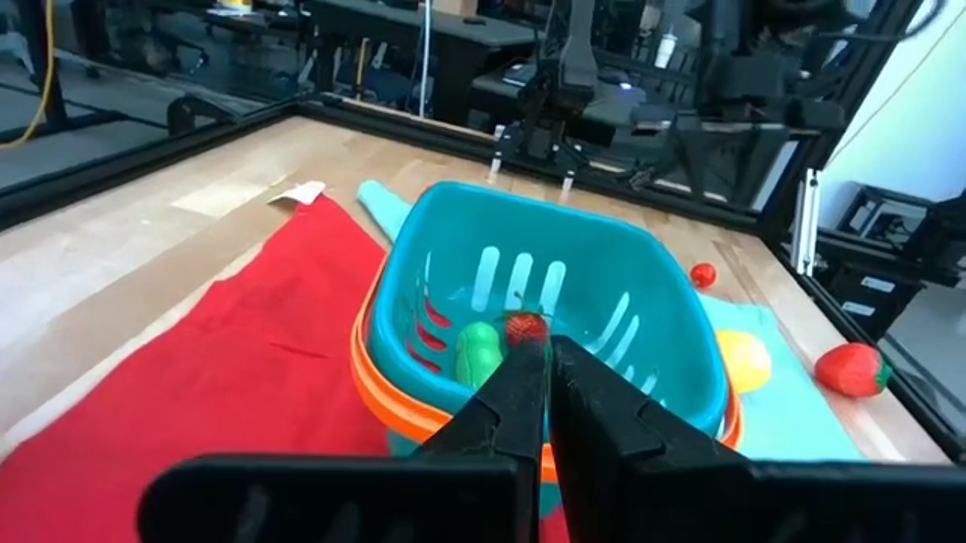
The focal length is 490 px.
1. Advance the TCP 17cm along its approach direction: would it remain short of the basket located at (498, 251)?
Yes
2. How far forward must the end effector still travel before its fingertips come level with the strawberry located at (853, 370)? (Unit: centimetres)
The forward offset of the strawberry located at (853, 370) from the gripper's fingertips along the gripper's pointing direction is 24.1cm.
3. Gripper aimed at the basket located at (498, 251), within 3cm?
No
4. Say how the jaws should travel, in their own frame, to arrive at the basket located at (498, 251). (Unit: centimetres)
Measured from the fingertips in gripper coordinates, the basket located at (498, 251) lies 0.3cm to the left, 5.4cm down and 26.4cm forward.
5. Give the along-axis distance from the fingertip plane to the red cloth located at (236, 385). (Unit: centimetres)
The along-axis distance from the fingertips to the red cloth located at (236, 385) works out to 12.9cm.
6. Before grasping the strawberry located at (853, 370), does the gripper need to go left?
No
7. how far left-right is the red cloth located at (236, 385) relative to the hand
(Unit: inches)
In the left-right direction, the red cloth located at (236, 385) is displaced from the claw by 5.7in to the left.
